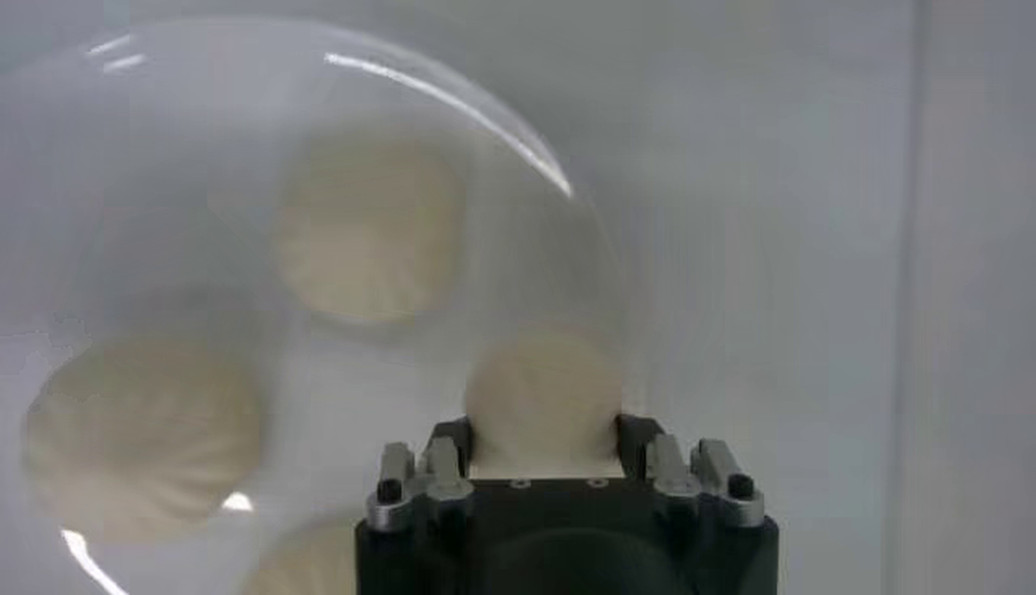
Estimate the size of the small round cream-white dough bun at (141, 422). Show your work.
Actual size ≈ 7.9 cm
Endpoints: (141, 337), (141, 540)
Apparent size = 540 − 337 = 203 px
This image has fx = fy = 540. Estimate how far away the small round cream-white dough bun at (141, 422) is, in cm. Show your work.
Depth = focal length × actual size ÷ apparent size = 540 × 7.9 ÷ 203 = 21.0 cm
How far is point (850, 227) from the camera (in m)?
0.31
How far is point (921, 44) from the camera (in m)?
0.32
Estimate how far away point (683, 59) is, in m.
0.28
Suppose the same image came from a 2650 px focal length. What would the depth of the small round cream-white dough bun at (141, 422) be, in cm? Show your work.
Depth = focal length × actual size ÷ apparent size = 2650 × 7.9 ÷ 203 = 103.1 cm
